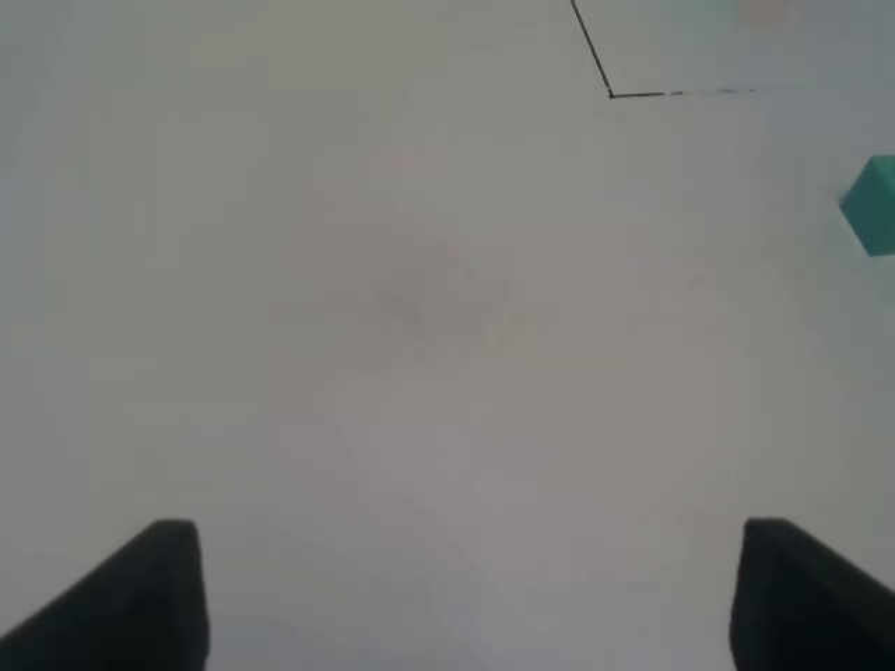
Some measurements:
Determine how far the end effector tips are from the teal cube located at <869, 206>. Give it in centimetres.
roughly 42.1 cm

